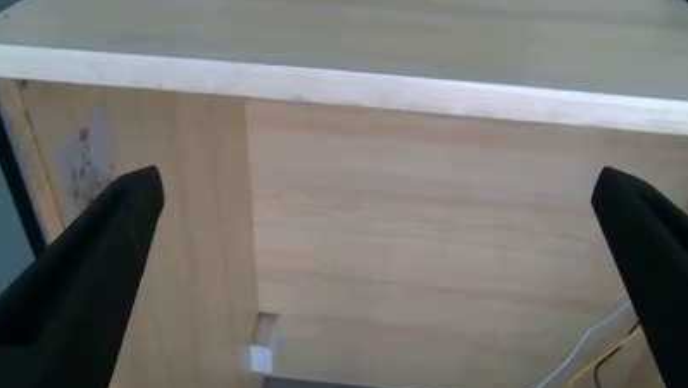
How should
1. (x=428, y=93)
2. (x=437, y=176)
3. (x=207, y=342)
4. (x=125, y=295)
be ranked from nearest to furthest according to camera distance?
(x=125, y=295) < (x=428, y=93) < (x=207, y=342) < (x=437, y=176)

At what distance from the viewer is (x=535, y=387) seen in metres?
1.113

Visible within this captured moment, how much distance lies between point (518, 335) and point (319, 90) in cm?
87.0

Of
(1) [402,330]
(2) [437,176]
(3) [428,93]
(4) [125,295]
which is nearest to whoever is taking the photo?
(4) [125,295]

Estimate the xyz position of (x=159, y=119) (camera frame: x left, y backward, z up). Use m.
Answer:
(0.170, -0.514, 0.067)

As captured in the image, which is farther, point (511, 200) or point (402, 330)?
point (402, 330)

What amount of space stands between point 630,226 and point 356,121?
697 mm

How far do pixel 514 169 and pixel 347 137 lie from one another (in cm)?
24.8

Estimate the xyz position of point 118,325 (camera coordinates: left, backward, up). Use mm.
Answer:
(43, -104, -25)

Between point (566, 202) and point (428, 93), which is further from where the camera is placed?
point (566, 202)

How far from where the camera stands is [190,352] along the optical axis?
67.0 centimetres

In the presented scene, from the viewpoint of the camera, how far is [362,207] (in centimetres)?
89.1

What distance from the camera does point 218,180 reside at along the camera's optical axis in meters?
0.708

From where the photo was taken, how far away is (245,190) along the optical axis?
85.0 cm

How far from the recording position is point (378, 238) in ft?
3.046

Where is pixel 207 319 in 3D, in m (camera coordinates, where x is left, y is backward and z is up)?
(0.177, -0.721, -0.163)

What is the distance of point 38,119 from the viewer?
0.345 meters

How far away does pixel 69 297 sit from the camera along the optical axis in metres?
0.090

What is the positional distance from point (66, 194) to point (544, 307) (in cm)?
83.1

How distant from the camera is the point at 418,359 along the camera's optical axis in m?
1.104

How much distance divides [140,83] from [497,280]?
2.554 feet

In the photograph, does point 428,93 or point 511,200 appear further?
point 511,200

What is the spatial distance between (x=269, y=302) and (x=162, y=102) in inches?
23.70
